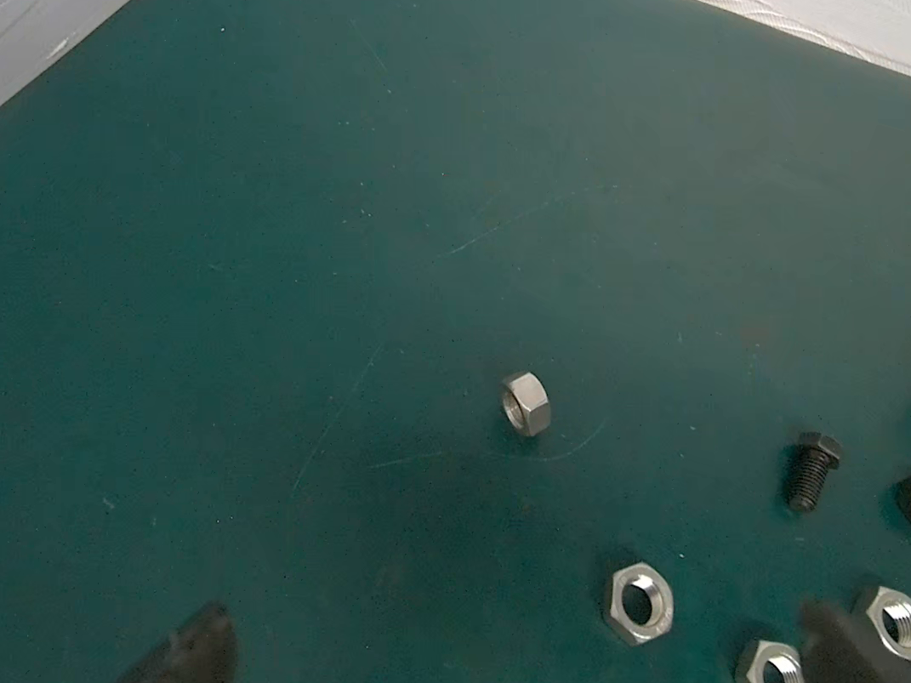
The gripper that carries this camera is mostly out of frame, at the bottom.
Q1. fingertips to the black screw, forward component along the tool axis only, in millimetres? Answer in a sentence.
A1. It's 132 mm.

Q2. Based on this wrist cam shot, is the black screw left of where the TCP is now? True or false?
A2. False

